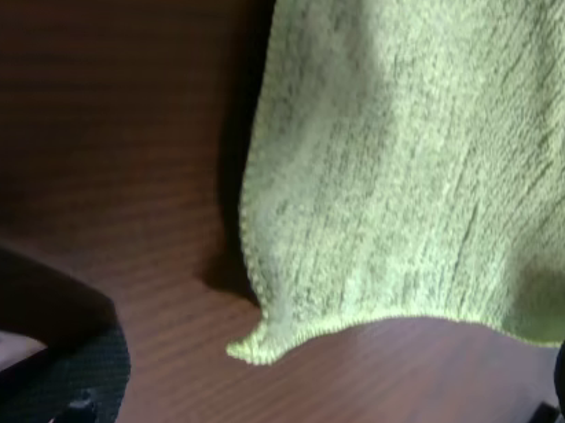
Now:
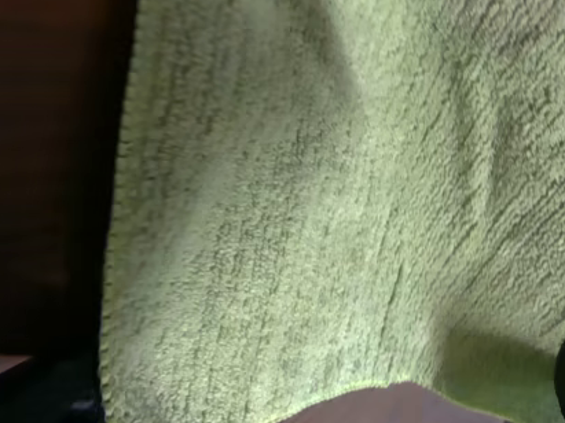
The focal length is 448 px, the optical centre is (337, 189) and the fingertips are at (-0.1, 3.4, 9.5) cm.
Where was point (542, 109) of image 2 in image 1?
out of view
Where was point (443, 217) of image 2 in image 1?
[519, 158]
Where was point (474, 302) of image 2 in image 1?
[546, 243]
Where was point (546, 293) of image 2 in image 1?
out of view
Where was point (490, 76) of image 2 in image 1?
out of view
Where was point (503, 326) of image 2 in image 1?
out of view
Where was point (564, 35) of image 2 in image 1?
out of view
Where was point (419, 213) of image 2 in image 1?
[496, 155]
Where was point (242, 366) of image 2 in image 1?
[340, 258]
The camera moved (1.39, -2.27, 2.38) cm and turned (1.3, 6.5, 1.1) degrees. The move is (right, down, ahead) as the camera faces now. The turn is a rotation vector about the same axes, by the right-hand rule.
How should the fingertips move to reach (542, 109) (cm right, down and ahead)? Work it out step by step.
Match in image 1: out of view, so can't triangulate
Depth by eye ≈ 16.1 cm
Right of the camera = (x - centre x) · depth / focal length = (542 - 337) · 16.1 / 448 = 7.4 cm
Down from the camera = (y - centre y) · depth / focal length = (109 - 189) · 16.1 / 448 = -2.9 cm
From the fingertips = (right, down, depth) - fingertips = (7.4, -2.9, 16.1) - (-0.1, 3.4, 9.5) = (7.5, -6.3, 6.6) cm
Would closing now pinch that exact spot? no
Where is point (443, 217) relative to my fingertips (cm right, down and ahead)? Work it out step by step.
Match in image 1: (519, 158)
Lens distortion: small
Corrected for the turn = (519, 158) rotated by (-1.3, -6.5, -1.1) degrees = (461, 166)
Shift in y = 166 - 217 = -51 px
Pixels from centre = 166 - 189 = -23 px
Depth = (focal length · move down - pixels from centre · move ahead) / shift = (448 · (-2.27) - (-23) · 2.38) / (-51) = (-1016.96 - (-54.74)) / (-51) = -962.22 / (-51) = 18.9 cm
Right of the camera = (x - centre x) · depth / focal length = (443 - 337) · 18.9 / 448 = 4.5 cm
Down from the camera = (y - centre y) · depth / focal length = (217 - 189) · 18.9 / 448 = 1.2 cm
From the fingertips = (right, down, depth) - fingertips = (4.5, 1.2, 18.9) - (-0.1, 3.4, 9.5) = (4.6, -2.2, 9.4) cm
Would closing now pinch that exact spot? no
